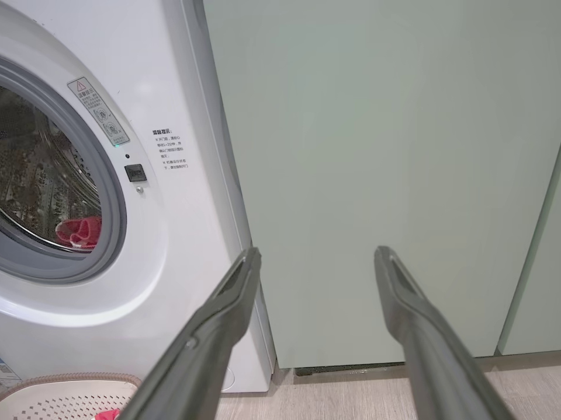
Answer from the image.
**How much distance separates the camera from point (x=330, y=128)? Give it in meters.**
It's about 0.355 m away.

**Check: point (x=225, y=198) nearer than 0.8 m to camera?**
yes

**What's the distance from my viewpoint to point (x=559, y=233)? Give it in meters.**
About 0.375 m.

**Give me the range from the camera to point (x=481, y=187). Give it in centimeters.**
Looks like 36.3 cm.

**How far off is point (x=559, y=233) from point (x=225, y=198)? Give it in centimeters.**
Approximately 49.6 cm.

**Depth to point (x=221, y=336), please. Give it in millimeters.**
75 mm from the camera.

